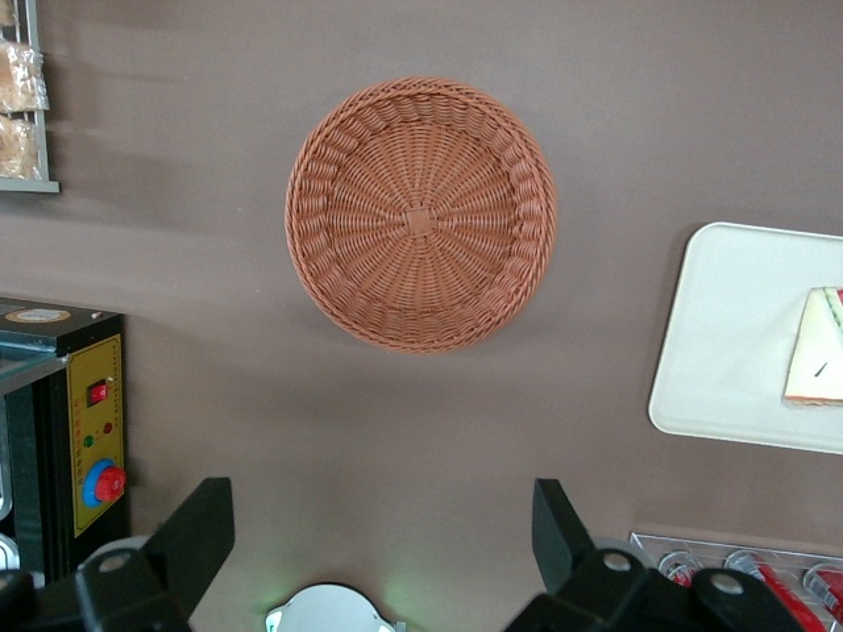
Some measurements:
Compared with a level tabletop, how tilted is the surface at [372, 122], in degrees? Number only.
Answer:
59
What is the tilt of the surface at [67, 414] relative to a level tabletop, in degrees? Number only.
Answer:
81
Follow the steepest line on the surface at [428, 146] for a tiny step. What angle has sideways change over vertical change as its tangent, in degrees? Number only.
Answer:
89
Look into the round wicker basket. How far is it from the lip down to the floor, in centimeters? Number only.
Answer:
4.4
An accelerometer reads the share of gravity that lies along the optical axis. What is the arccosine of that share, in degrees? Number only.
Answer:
13
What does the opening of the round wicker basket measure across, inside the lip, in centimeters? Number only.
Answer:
27.4
